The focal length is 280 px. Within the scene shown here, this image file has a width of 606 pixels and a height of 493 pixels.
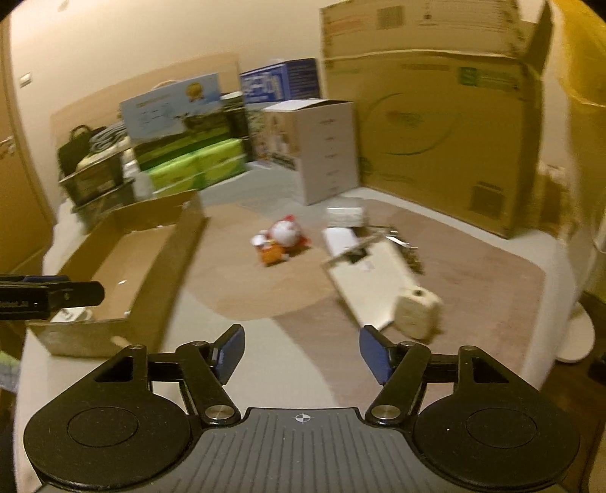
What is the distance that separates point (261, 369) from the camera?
0.852 ft

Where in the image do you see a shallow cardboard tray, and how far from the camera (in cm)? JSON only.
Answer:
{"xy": [186, 243], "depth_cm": 42.4}

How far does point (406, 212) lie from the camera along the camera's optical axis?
18.03 inches

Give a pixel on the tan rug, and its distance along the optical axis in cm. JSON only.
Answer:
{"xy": [474, 296], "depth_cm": 28.8}

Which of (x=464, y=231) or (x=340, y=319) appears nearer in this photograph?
(x=340, y=319)

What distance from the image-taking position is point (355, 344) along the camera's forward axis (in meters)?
0.270

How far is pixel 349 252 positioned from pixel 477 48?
337 millimetres

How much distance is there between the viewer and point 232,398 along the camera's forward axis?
0.235 meters

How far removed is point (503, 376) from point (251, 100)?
764 millimetres

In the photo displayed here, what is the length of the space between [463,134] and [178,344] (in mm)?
474

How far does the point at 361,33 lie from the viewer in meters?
0.371

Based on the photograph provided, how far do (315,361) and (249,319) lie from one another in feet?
0.311

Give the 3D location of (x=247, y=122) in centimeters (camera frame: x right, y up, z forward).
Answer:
(-15.4, 39.5, 72.5)

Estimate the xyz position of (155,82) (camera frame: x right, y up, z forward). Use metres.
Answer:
(-0.900, 1.109, 1.320)

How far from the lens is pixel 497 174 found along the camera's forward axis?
0.325m

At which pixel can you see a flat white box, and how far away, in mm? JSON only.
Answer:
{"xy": [373, 284], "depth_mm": 293}

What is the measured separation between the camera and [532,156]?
0.339 meters

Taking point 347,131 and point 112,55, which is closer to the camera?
point 347,131

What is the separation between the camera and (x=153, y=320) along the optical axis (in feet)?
0.961

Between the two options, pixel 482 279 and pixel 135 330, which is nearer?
pixel 135 330
